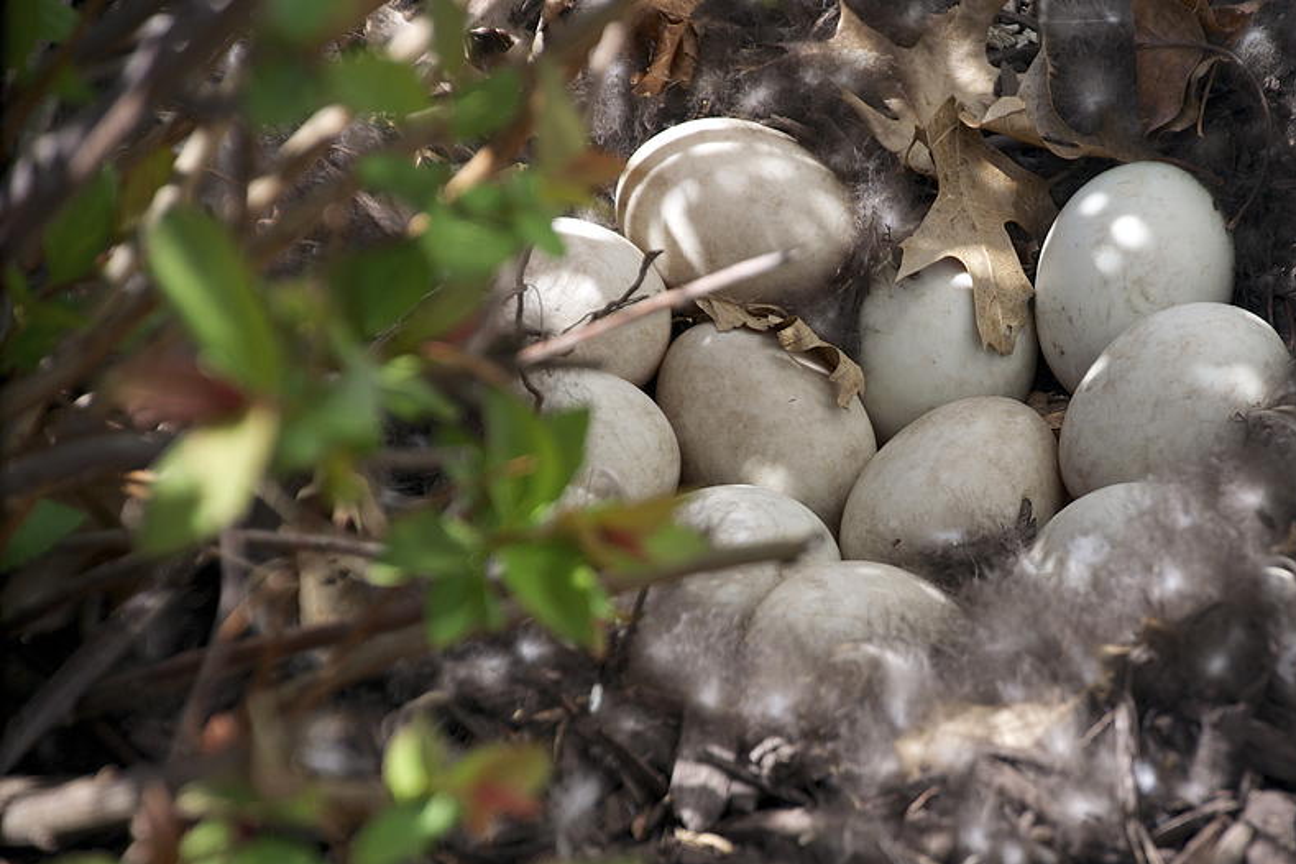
Q1. width of the cream colored egg at (x=736, y=206)? Tell me briefly.
A1. Somewhere near 4.0 cm.

Q2. distance camera the dry leaf at (x=981, y=225)
Tell me briefly.
A2. Roughly 48.6 cm from the viewpoint.

Q3. Any idea how wide the dry leaf at (x=981, y=225) is? Tell me briefly.
A3. Probably around 3.5 cm.

Q4. Range to the cream colored egg at (x=736, y=206)? Tell me briefly.
A4. Looks like 47.5 cm.

